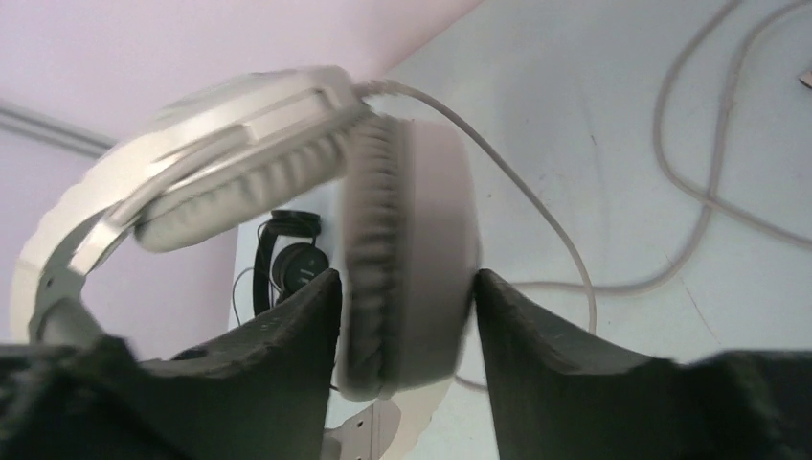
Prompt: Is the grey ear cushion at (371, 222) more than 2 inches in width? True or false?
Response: false

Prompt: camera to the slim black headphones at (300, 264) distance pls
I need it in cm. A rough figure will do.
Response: approximately 51 centimeters

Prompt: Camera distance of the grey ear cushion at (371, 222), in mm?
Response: approximately 123 millimeters

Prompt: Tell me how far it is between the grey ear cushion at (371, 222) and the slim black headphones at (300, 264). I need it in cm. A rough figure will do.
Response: approximately 41 centimeters

